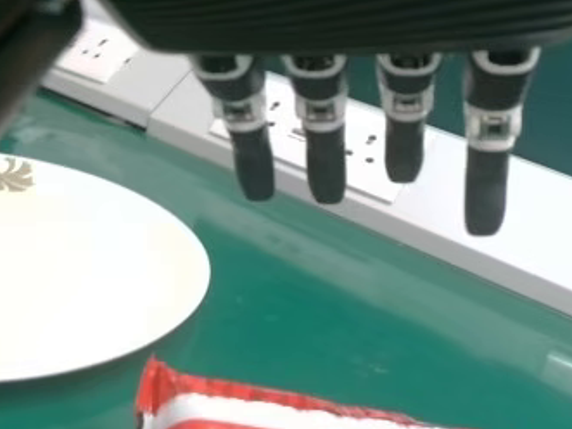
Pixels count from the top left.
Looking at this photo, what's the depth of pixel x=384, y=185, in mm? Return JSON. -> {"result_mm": 577}
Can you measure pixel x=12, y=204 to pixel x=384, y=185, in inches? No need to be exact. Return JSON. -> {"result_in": 12}
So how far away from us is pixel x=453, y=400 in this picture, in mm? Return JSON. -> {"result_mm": 343}
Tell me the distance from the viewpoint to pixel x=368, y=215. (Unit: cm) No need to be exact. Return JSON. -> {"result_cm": 57}
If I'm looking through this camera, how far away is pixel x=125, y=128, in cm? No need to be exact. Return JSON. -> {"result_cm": 71}
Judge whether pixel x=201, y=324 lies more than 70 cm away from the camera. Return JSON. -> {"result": false}
